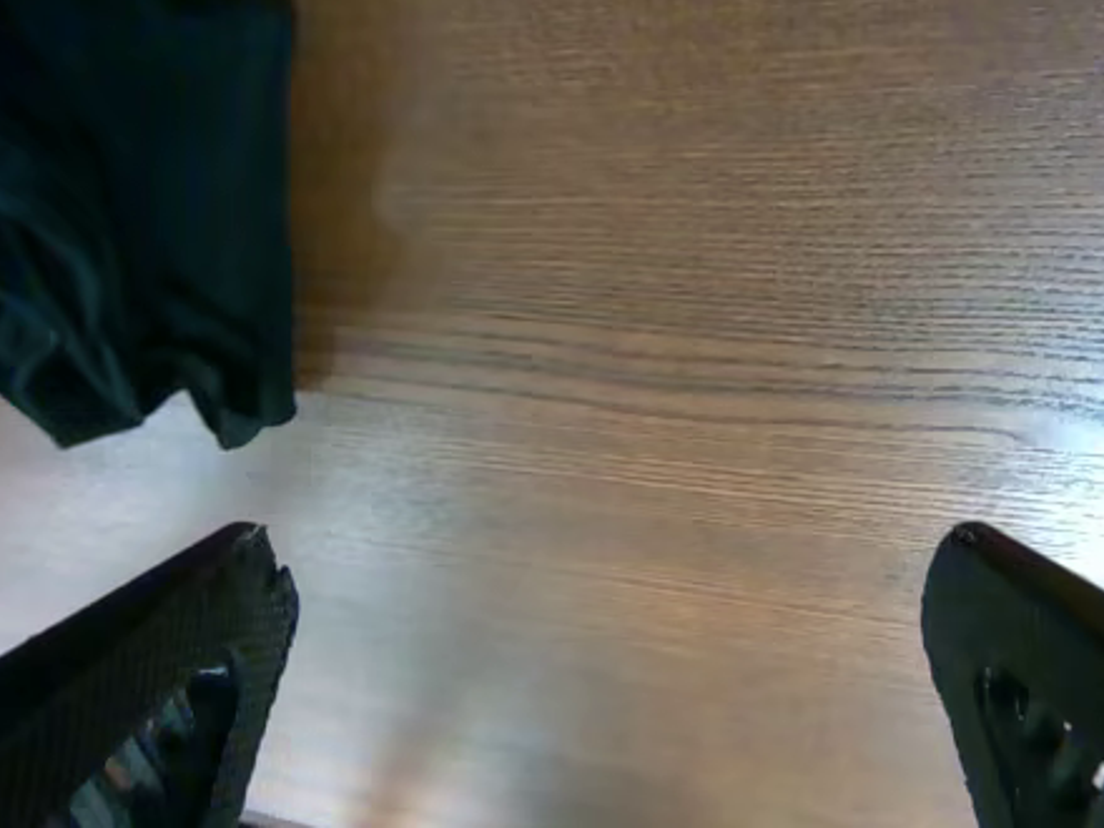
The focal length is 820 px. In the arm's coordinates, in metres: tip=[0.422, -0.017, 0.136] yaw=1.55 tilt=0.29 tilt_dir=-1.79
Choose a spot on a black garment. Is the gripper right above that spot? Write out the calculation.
Black garment: pixel (51, 79)
Spot straight below the gripper: (760, 311)
Offset right in the picture: about -0.206 m
Offset up in the picture: about 0.061 m
Picture right, in the arm's axes = (cos(yaw), sin(yaw)) = (cos(1.55), sin(1.55)) = (0.021, 1.000)
Picture up, in the arm's axes = (-sin(yaw), cos(yaw)) = (-1.000, 0.021)
Move = offset right * picture right + offset up * picture up = -0.206 * (0.021, 1.000) + 0.061 * (-1.000, 0.021) = (-0.065, -0.205) m
Target = tip + move = (0.422, -0.017) + (-0.065, -0.205) = (0.357, -0.222) m
Distance to move = sqrt((-0.065)^2 + (-0.205)^2) = 0.215 m
Lined up (within 0.02 m)? 0.215 >= 0.02, so no
